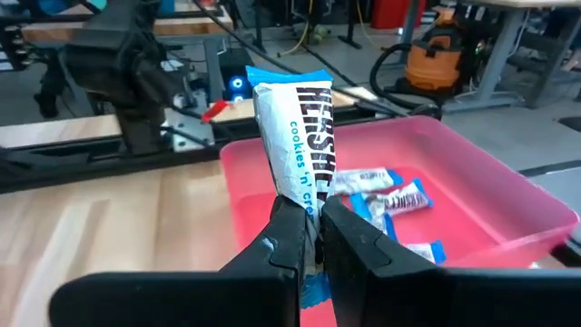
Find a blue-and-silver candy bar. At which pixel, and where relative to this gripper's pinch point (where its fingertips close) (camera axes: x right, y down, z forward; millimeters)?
(295,127), offset (-8, -30, -8)

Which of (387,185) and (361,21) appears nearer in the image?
(387,185)

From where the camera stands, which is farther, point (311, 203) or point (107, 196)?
point (107, 196)

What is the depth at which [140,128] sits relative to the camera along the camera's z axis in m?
0.35

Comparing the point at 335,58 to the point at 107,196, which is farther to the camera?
the point at 335,58

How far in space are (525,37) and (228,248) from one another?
3.19 m

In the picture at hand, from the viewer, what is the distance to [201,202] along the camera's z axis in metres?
0.33

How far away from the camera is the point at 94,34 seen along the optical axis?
0.30 m

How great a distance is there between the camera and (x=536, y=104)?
8.555ft

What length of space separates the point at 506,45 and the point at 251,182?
2.68m

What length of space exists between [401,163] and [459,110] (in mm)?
2624

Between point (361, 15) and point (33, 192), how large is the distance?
461.7cm

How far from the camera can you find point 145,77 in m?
0.31

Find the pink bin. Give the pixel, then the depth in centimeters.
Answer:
(508, 196), 27.3 centimeters

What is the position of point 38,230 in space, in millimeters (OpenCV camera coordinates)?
(-249, 68, 291)

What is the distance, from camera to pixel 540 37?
2.38 m

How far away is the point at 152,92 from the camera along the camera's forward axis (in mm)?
320

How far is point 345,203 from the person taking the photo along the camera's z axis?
1.002ft

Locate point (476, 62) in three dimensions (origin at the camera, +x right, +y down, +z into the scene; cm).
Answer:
(160.3, -85.1, 249.1)
